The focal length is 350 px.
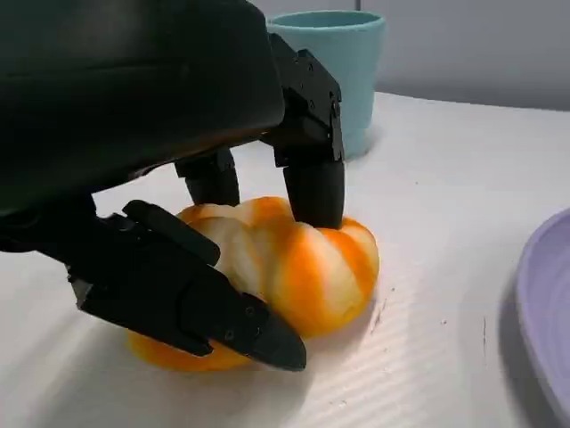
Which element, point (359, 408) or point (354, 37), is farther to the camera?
point (354, 37)

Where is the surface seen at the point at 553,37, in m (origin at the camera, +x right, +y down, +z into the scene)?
(0.208, -0.141, 0.274)

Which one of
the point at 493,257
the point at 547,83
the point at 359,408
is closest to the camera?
the point at 359,408

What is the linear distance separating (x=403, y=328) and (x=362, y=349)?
0.02 m

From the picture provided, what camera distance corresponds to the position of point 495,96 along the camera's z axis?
312 mm

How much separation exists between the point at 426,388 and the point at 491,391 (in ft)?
0.07

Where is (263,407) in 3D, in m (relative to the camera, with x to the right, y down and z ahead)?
(-0.009, 0.064, 0.115)

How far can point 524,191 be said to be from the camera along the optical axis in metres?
0.20

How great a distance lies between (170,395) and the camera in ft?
0.39

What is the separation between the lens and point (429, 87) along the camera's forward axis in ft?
1.08

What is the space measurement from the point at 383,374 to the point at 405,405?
0.039 ft

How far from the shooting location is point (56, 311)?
0.15 metres

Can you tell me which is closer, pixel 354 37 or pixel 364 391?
pixel 364 391

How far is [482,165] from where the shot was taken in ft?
0.74

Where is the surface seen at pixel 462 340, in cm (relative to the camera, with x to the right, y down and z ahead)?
(6.5, 4.7, 13.0)

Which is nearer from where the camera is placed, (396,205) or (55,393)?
(55,393)

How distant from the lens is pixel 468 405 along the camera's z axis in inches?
4.41

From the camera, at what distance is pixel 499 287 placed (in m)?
0.15

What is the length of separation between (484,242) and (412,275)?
4.5cm

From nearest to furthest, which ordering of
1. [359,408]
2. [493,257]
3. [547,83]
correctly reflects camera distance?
[359,408]
[493,257]
[547,83]

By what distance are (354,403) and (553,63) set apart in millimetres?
318

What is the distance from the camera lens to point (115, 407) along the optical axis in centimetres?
11.6

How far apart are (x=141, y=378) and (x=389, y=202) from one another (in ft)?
0.49
